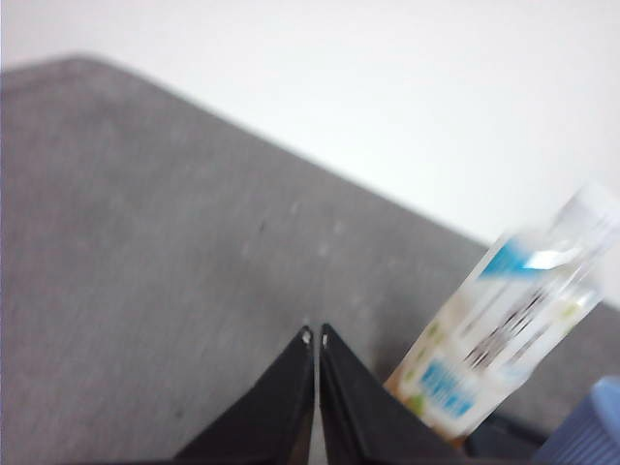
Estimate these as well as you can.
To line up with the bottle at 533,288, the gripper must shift right.
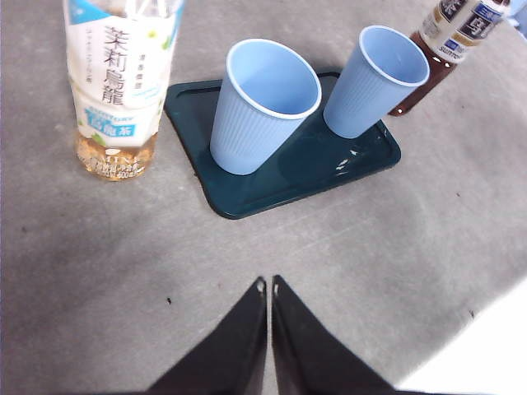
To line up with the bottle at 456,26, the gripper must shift right.
